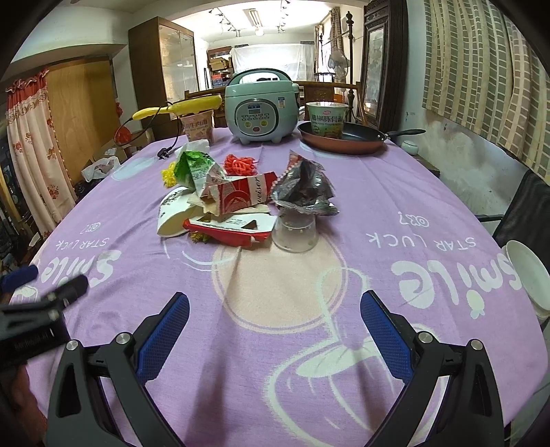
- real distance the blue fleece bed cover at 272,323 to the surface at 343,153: blue fleece bed cover not found
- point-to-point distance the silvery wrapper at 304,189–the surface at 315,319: 13.4 centimeters
